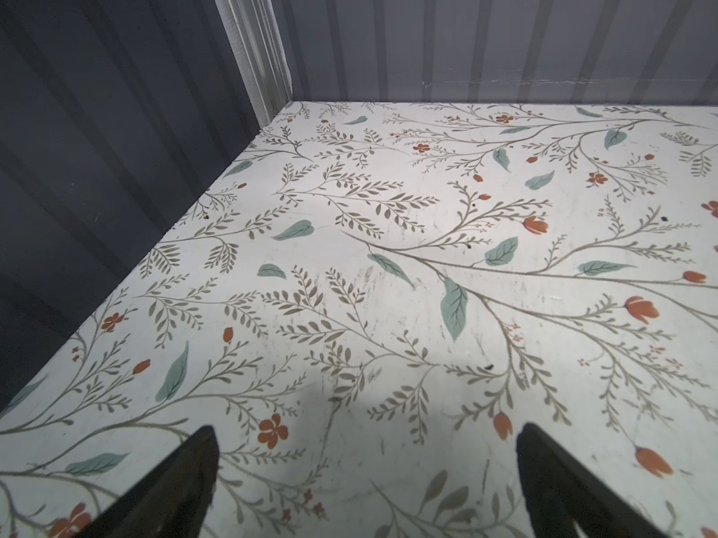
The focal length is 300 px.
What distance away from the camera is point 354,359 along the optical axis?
0.540ft

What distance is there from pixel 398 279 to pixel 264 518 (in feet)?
0.43

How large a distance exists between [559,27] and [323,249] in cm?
32.6

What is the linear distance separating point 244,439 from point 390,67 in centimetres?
39.7

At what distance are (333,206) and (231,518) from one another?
7.60 inches

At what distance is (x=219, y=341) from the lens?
183 mm

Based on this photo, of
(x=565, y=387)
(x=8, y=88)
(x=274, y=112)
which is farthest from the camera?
(x=274, y=112)

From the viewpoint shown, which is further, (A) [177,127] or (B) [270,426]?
(A) [177,127]

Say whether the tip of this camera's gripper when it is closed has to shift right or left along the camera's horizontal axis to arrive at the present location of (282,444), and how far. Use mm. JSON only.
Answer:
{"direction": "left", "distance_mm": 38}

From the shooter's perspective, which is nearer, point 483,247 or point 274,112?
point 483,247

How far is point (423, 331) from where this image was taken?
0.17 meters

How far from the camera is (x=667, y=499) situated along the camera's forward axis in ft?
0.37

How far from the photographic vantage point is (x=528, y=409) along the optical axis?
13.8 centimetres

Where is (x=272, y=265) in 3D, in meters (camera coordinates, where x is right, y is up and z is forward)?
(-0.061, 0.003, 0.217)

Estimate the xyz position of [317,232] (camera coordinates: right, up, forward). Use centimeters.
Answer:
(-3.1, 2.6, 23.3)

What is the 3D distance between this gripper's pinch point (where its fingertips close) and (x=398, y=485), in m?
0.05

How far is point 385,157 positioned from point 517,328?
188 mm

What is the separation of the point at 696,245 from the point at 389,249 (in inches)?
7.42

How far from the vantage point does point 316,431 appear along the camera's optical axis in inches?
5.71

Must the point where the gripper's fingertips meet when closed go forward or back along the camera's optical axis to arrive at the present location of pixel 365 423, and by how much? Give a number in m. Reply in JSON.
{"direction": "forward", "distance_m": 0.050}

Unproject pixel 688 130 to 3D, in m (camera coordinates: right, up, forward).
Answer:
(0.282, 0.111, 0.251)

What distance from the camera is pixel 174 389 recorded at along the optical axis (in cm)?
16.8

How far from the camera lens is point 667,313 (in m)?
0.16

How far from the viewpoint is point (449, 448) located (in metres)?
0.13

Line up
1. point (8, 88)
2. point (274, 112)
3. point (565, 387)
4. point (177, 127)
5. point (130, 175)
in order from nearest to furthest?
point (565, 387), point (8, 88), point (130, 175), point (177, 127), point (274, 112)

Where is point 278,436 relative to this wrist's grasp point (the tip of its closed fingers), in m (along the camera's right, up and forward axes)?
(-0.040, -0.024, 0.052)

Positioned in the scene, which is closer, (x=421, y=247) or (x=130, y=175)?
(x=421, y=247)
